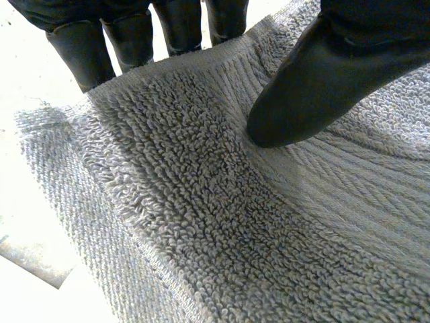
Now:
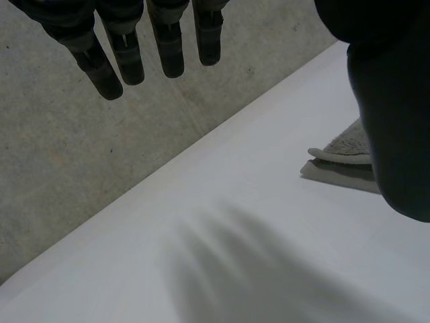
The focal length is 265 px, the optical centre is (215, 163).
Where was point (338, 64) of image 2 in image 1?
out of view
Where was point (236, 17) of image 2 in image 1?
out of view
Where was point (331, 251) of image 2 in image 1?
out of view
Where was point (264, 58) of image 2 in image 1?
out of view
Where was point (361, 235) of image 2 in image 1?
out of view
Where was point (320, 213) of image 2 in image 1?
out of view
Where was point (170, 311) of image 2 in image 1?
out of view
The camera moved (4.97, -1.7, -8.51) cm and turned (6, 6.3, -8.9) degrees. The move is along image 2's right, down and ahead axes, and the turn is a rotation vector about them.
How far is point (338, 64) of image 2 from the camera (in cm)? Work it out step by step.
Match in image 1: out of view, so can't triangulate
Depth ≈ 58.6 cm
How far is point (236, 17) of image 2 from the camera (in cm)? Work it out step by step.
Match in image 1: out of view, so can't triangulate
Depth ≈ 69.3 cm
